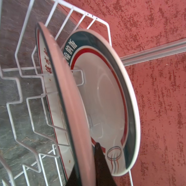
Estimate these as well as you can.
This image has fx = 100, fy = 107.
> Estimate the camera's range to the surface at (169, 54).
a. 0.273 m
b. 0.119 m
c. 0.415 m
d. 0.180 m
c.
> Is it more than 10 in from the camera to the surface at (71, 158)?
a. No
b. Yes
a.
